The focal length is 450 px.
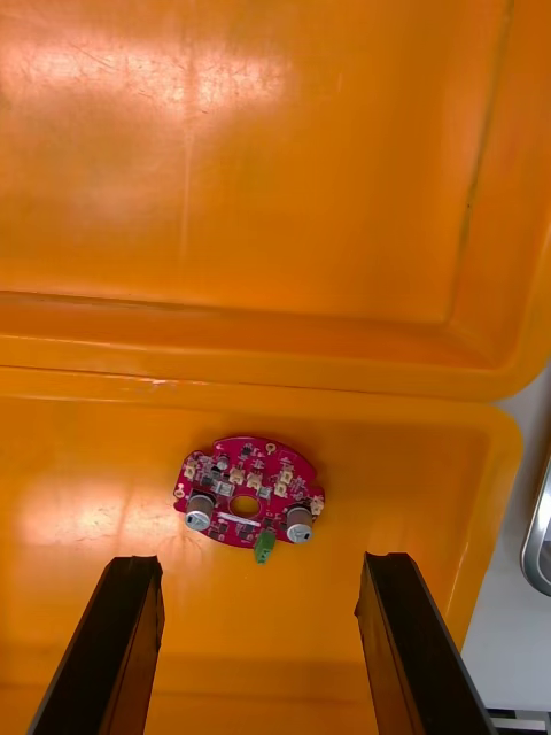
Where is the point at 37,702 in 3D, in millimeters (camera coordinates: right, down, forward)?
(-170, 259, 334)

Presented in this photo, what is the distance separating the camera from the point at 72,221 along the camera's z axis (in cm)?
24.2

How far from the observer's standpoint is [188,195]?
0.239 metres

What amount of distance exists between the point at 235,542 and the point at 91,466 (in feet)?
0.352

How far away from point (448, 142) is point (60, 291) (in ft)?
0.734

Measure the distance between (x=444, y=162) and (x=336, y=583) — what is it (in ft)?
0.916

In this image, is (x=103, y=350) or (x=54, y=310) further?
(x=54, y=310)

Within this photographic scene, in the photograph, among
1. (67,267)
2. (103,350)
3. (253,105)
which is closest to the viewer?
(103,350)

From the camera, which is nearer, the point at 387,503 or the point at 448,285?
the point at 448,285

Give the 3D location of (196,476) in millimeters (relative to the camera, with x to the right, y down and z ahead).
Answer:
(-41, 73, 275)

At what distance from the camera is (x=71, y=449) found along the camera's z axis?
0.283m

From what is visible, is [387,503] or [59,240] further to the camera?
[387,503]

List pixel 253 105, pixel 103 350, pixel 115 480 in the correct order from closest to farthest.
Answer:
pixel 103 350
pixel 253 105
pixel 115 480

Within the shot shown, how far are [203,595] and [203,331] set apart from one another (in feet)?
0.687

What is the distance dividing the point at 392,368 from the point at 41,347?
155 mm

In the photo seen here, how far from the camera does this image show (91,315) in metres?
0.232

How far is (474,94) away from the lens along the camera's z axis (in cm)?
22.4

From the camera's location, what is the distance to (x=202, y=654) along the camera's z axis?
0.341 metres

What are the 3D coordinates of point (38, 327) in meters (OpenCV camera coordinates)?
(-0.105, -0.013, 0.208)

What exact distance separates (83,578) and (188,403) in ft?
0.648

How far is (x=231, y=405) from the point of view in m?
0.206

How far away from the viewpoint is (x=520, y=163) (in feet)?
0.660

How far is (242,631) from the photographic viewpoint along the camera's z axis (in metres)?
0.333
